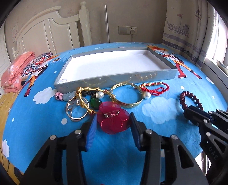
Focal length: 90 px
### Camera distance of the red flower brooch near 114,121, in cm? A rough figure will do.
10 cm

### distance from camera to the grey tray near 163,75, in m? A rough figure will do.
0.18 m

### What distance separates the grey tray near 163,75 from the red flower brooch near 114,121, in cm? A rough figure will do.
16 cm

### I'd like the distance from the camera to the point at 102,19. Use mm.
575 mm

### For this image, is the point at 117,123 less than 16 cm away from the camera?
Yes

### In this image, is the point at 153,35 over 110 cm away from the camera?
No

